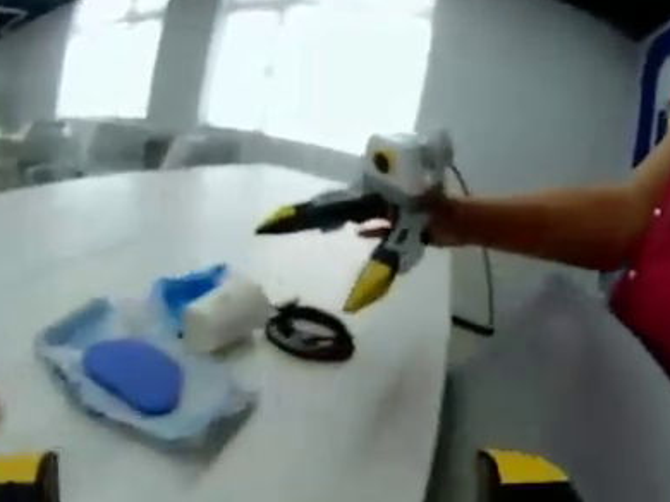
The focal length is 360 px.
Input: please estimate depth for point (227,152)
(Unit: centimetres) Return JSON.
Output: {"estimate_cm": 287}
Input: please estimate depth for point (253,305)
(Unit: centimetres) Return JSON.
Output: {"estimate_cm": 38}
Input: please estimate depth for point (361,66)
(Unit: centimetres) Return JSON.
Output: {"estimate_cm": 245}
Input: please estimate depth for point (277,117)
(Unit: centimetres) Return JSON.
Output: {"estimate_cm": 271}
